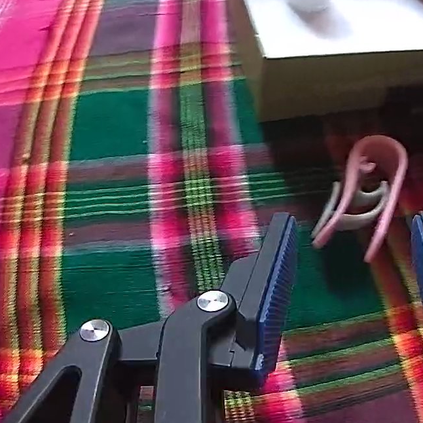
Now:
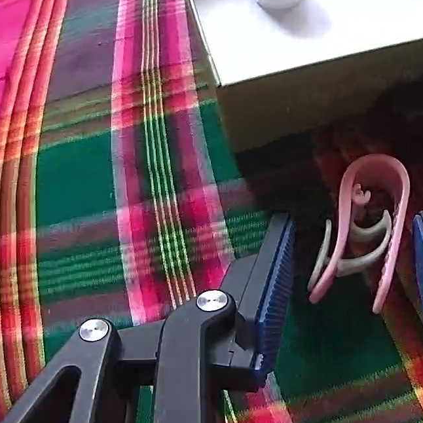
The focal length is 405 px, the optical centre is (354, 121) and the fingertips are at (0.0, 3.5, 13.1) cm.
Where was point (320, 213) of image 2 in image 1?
[328, 179]
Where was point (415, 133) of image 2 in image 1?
[413, 127]
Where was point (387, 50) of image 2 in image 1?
[400, 53]
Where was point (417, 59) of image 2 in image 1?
out of view
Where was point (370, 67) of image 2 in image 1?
[384, 66]
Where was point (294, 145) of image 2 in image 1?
[311, 124]
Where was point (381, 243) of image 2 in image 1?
[377, 206]
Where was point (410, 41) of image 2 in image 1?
[420, 50]
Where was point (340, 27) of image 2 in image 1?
[359, 34]
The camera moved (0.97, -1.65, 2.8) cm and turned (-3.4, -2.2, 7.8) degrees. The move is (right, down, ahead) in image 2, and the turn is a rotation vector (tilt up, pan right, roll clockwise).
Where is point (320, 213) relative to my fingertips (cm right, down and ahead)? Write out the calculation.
Same point in image 1: (328, 179)
Lens distortion: small
Corrected for the turn = (328, 179) rotated by (3.4, 2.2, -7.8) degrees = (350, 157)
Disparity in y = 157 - 213 = -56 px
Pixels from centre = 157 - 121 = 36 px
Depth = (focal length * move down - pixels from centre * move ahead) / disparity = (405 * (-1.65) - 36 * 2.8) / (-56) = (-668.25 - 100.8) / (-56) = -769.05 / (-56) = 13.7 cm
Right of the camera = (x - centre x) * depth / focal length = (320 - 354) * 13.7 / 405 = -1.2 cm
Down from the camera = (y - centre y) * depth / focal length = (213 - 121) * 13.7 / 405 = 3.1 cm
Offset = (right, down, depth) - fingertips = (-1.2, 3.1, 13.7) - (0.0, 3.5, 13.1) = (-1.2, -0.4, 0.6) cm
Would the fingertips close on that exact spot? maybe
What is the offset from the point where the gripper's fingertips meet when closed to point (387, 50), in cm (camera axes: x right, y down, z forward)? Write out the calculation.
Same point in image 1: (400, 53)
Lens distortion: small
Corrected for the turn = (400, 53) rotated by (3.4, 2.2, -7.8) degrees = (405, 21)
Disparity in y = 21 - 50 = -29 px
Pixels from centre = 21 - 121 = -100 px
Depth = (focal length * move down - pixels from centre * move ahead) / disparity = (405 * (-1.65) - (-100) * 2.8) / (-29) = (-668.25 - (-280)) / (-29) = -388.25 / (-29) = 13.4 cm
Right of the camera = (x - centre x) * depth / focal length = (387 - 354) * 13.4 / 405 = 1.1 cm
Down from the camera = (y - centre y) * depth / focal length = (50 - 121) * 13.4 / 405 = -2.3 cm
Offset = (right, down, depth) - fingertips = (1.1, -2.3, 13.4) - (0.0, 3.5, 13.1) = (1.1, -5.8, 0.3) cm
Would the fingertips close on that exact spot? no
